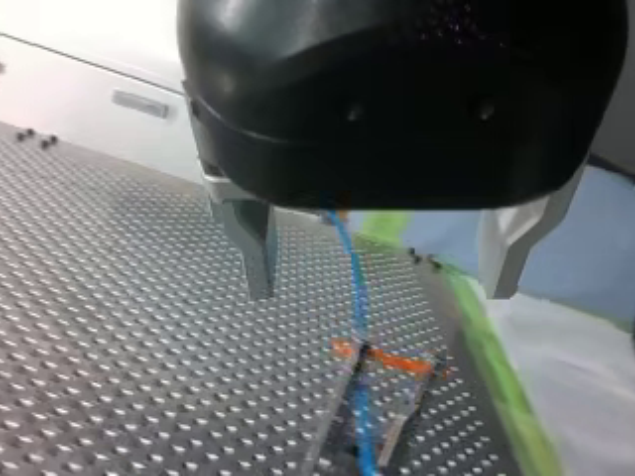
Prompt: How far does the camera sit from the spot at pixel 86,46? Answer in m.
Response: 1.221 m

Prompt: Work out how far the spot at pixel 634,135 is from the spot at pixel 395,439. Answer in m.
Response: 1.204 m

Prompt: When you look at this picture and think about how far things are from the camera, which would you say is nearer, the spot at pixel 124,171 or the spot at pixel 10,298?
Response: the spot at pixel 10,298

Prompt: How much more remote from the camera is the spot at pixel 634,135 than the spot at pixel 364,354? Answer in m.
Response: 1.014 m

